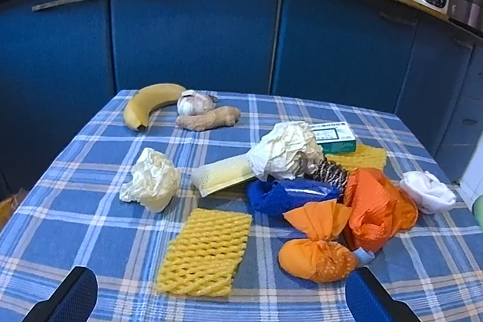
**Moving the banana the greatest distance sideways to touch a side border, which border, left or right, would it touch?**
right

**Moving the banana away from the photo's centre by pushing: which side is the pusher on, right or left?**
right

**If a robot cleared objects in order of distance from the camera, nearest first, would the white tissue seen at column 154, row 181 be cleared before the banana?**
yes

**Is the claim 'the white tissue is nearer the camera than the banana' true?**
yes

